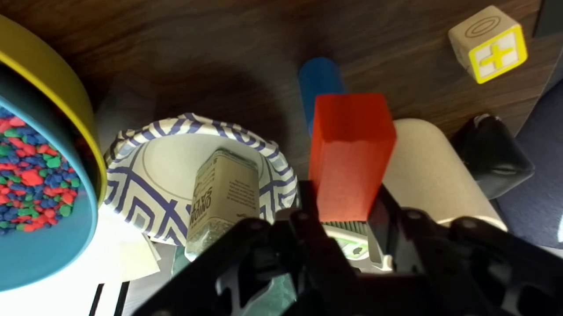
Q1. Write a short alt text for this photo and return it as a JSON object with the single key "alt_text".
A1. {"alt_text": "A black gripper holds a red-orange block above a dark wooden table with a patterned bowl, a bowl of colorful pieces and other small items."}

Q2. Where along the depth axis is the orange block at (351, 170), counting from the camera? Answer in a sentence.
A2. The distance between the lens and the orange block at (351, 170) is 13.9 centimetres.

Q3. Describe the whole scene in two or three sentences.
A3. A black gripper at the bottom of the view holds a red-orange block over a dark wooden table, with a blue object just behind it. To the left are a blue bowl of small red, blue and green pieces next to a yellow rim, and a white bowl with a dark blue geometric pattern that has a small container with a printed label in it or over it. A wooden cube with a yellow-bordered face sits at the upper right, above a cream-colored object and a shiny black one.

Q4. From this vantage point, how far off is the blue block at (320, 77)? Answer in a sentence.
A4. The blue block at (320, 77) has a depth from the camera of 19.8 centimetres.

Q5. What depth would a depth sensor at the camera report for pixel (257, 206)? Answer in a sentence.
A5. Measured from the camera, pixel (257, 206) is 24.9 centimetres away.

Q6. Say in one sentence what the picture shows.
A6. The picture shows a close-up view of a black gripper holding a red-orange block over a cluttered wooden table with bowls and small objects.

